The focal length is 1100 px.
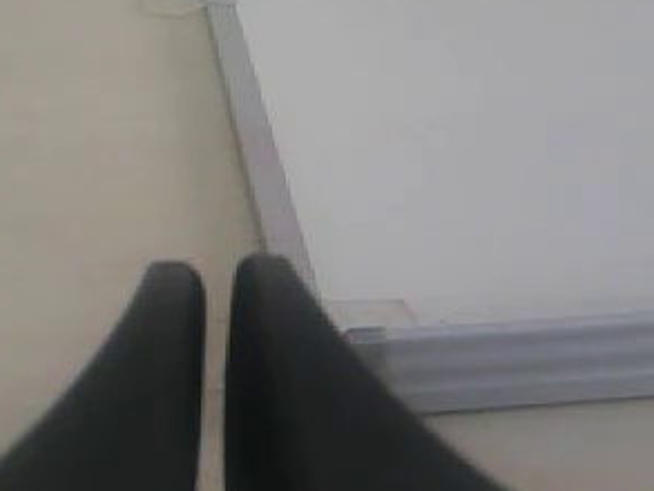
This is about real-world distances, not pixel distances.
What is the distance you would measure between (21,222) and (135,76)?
0.361 ft

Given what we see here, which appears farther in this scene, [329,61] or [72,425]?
[329,61]

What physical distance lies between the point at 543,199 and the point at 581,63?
11.0cm

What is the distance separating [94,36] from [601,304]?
10.73 inches

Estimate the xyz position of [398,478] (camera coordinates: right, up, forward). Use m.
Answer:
(0.005, -0.015, 0.077)

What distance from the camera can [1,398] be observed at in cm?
34.7

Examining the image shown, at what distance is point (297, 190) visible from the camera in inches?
16.73

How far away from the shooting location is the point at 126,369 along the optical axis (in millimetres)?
91

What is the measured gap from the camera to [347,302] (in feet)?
1.240

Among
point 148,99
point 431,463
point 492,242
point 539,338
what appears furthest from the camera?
point 148,99

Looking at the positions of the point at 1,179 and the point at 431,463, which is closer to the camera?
the point at 431,463

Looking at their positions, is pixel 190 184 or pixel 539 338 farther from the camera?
pixel 190 184

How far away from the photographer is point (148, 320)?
101 mm

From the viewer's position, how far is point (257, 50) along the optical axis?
1.658 feet

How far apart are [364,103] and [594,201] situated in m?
0.103

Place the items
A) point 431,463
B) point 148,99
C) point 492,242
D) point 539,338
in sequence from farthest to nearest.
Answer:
1. point 148,99
2. point 492,242
3. point 539,338
4. point 431,463

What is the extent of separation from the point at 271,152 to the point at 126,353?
13.68 inches

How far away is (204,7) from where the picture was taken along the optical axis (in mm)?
550

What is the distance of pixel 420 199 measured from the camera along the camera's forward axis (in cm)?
42.4

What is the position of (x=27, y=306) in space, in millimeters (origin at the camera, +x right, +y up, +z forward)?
(-103, -22, 379)

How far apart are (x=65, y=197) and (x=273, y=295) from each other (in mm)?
330

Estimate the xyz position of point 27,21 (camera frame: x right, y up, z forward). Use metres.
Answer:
(-0.149, 0.111, 0.531)

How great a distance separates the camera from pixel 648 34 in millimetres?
536
